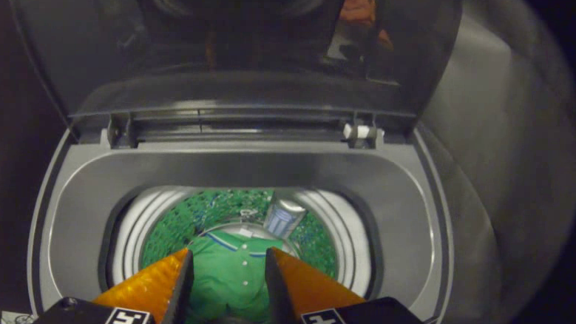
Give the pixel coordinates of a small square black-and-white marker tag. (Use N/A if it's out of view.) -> column 127, row 320
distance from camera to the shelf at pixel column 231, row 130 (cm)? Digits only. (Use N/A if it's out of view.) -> N/A
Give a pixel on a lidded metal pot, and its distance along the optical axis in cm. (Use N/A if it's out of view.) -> N/A
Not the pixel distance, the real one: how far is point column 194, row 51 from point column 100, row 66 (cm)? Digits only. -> 8.0
